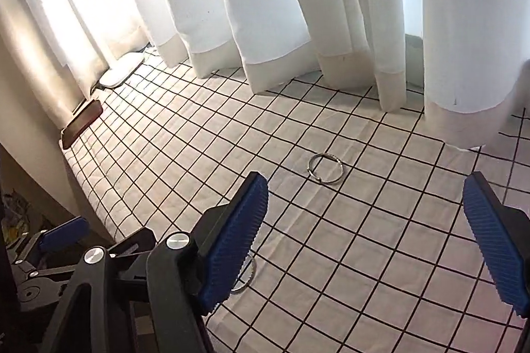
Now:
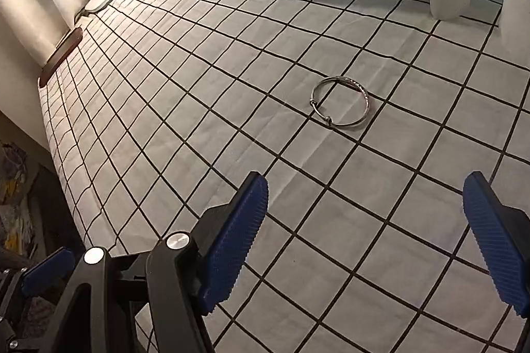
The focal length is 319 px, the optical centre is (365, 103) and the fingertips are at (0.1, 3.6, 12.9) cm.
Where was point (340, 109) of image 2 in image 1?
[326, 173]
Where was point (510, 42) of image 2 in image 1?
[429, 124]
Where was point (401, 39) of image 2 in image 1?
[361, 127]
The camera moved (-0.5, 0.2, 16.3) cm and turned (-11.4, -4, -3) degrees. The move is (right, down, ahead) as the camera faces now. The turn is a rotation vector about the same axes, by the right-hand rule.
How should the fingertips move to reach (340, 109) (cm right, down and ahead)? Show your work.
Same point in image 1: (326, 173)
Lens distortion: small
With the camera's turn undone = (326, 173) rotated by (11.4, 4, 3) degrees = (347, 107)
Shift in x = 347 - 340 = 7 px, too small to triangulate
Depth by eye ≈ 24.3 cm
Right of the camera = (x - centre x) * depth / focal length = (340 - 365) * 24.3 / 319 = -1.9 cm
Down from the camera = (y - centre y) * depth / focal length = (109 - 103) * 24.3 / 319 = 0.5 cm
Offset = (right, down, depth) - fingertips = (-1.9, 0.5, 24.3) - (0.1, 3.6, 12.9) = (-2.0, -3.1, 11.4) cm
Between the fingers? no
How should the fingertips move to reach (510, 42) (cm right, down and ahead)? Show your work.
Same point in image 1: (429, 124)
Lens distortion: too large to triangulate
Depth by eye ≈ 23.7 cm
Right of the camera ≈ 11.8 cm
Down from the camera ≈ -4.9 cm
Offset = (right, down, depth) - fingertips = (11.8, -4.9, 23.7) - (0.1, 3.6, 12.9) = (11.7, -8.5, 10.8) cm
Between the fingers? no
